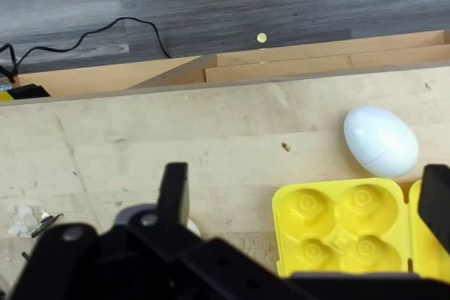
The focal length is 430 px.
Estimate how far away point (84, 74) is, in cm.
126.4
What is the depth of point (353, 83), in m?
0.35
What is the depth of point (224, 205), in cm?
39.6
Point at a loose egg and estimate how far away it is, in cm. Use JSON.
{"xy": [380, 142], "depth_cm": 31.6}
